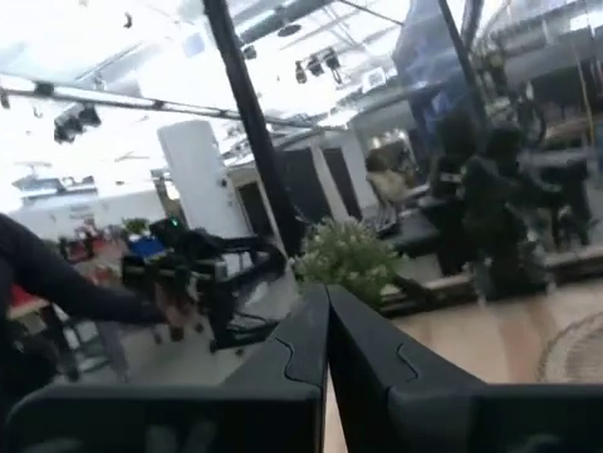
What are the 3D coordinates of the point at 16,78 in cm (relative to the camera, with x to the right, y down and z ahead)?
(-174.2, -90.3, 241.0)

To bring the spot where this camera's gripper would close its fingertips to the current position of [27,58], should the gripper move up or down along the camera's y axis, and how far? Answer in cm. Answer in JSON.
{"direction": "up", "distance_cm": 118.9}

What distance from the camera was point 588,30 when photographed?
11.597 feet

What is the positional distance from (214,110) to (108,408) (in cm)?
404.9

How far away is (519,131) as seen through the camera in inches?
22.18

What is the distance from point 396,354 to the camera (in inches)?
2.69

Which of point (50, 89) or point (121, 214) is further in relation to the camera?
point (121, 214)

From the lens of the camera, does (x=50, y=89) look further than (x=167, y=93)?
No

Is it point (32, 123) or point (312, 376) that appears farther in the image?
point (32, 123)

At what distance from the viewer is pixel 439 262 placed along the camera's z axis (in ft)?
3.551

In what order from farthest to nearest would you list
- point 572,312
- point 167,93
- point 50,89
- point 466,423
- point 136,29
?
point 167,93, point 136,29, point 50,89, point 572,312, point 466,423

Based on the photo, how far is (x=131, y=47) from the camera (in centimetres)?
321.3

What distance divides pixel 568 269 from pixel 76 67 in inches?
135.69

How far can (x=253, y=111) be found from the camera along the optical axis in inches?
29.97

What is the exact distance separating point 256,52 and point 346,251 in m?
3.996

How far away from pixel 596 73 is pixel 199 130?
3.569m

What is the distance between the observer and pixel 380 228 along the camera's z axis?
47.07 inches

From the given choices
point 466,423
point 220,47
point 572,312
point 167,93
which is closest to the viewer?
point 466,423

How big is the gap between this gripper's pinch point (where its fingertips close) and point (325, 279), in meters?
0.504

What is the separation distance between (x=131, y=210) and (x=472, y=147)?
13.354 ft

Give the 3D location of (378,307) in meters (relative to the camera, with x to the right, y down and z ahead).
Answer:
(0.122, 0.129, 0.654)

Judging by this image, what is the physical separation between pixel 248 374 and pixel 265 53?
4.478 m

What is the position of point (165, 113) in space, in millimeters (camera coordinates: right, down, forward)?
(-1281, -1053, 3777)

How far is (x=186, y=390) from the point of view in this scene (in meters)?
0.035

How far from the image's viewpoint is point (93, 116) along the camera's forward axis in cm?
402.4

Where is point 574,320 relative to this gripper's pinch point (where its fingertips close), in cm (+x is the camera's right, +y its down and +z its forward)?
(35.0, 10.3, 43.3)

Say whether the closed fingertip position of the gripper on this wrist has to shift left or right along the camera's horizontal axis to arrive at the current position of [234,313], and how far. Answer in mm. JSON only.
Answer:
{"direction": "left", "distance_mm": 158}
